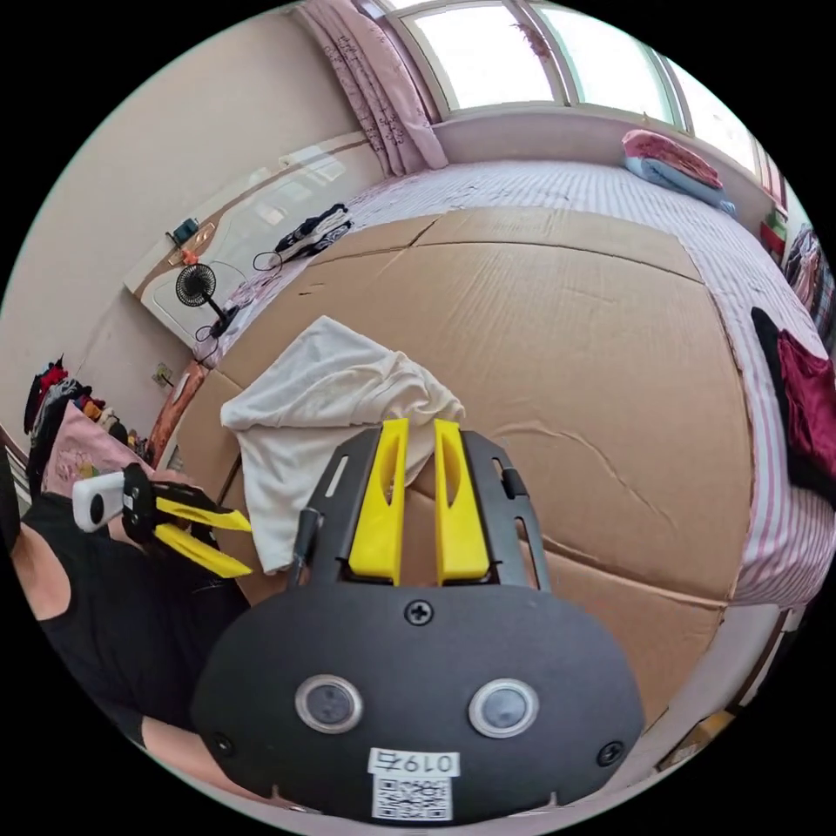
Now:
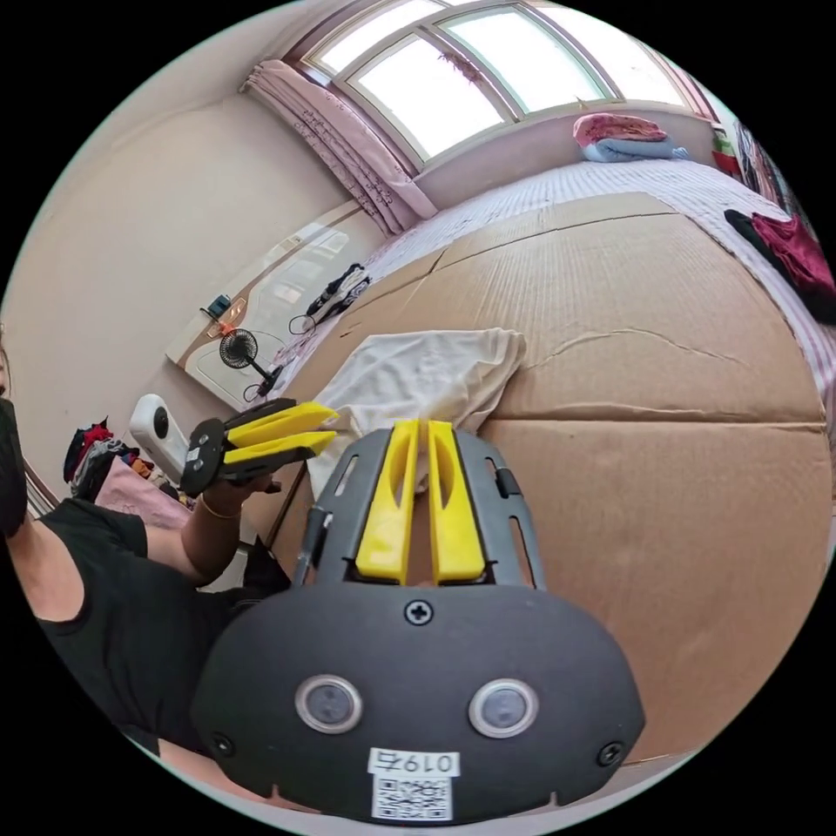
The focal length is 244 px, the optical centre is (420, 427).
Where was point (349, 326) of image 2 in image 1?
[312, 283]
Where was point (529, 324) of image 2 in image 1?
[482, 381]
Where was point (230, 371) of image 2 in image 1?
[185, 308]
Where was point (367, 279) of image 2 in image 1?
[348, 224]
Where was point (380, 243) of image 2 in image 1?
[376, 181]
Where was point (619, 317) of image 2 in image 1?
[577, 414]
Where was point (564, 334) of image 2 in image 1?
[510, 414]
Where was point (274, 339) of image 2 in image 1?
[237, 272]
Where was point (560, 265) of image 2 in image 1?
[546, 304]
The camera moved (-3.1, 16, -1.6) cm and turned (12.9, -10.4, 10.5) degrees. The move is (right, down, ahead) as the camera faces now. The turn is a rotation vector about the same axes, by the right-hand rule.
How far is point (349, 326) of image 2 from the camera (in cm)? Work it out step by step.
Same point in image 1: (312, 283)
Lens distortion: too large to triangulate
Estimated depth ≈ 106.5 cm
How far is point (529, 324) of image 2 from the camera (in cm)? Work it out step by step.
Same point in image 1: (482, 381)
Lens distortion: too large to triangulate
Estimated depth ≈ 36.9 cm
